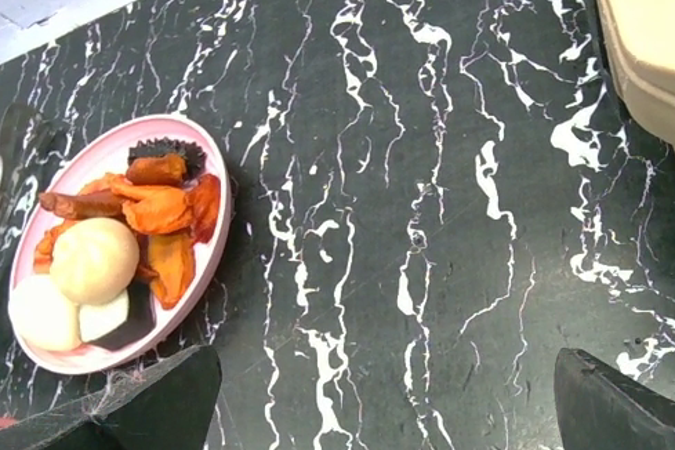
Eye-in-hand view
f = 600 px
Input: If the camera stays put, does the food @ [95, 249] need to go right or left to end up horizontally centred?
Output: right
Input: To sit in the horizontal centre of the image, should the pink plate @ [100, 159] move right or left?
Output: right
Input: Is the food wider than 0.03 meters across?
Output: Yes.
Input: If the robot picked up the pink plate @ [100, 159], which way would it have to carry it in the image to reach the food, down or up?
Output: down
